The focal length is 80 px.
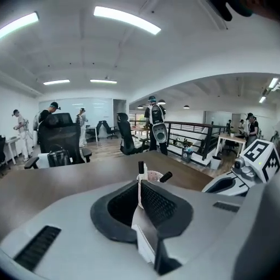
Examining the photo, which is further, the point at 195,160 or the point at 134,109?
the point at 134,109

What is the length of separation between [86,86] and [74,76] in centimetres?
87.7

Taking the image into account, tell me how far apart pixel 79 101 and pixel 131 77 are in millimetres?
3265

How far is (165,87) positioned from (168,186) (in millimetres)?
3346

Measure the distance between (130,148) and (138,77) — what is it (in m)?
4.24

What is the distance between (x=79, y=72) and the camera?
9.432 ft

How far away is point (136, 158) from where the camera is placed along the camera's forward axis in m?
0.59

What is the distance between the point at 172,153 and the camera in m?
2.58

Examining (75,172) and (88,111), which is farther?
(88,111)

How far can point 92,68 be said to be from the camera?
9.701ft

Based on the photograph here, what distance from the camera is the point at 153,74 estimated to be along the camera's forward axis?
9.739ft

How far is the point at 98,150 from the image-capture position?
2863mm

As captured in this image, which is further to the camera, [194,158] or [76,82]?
[76,82]

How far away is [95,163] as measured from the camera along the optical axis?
0.49 metres

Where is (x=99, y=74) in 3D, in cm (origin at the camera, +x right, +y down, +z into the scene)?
(-215.4, -350.9, 342.7)

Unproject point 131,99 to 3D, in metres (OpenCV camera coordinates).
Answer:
(-0.570, -2.598, 4.925)

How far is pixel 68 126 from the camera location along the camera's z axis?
0.85 meters

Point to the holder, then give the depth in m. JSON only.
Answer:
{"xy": [153, 175], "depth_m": 0.265}
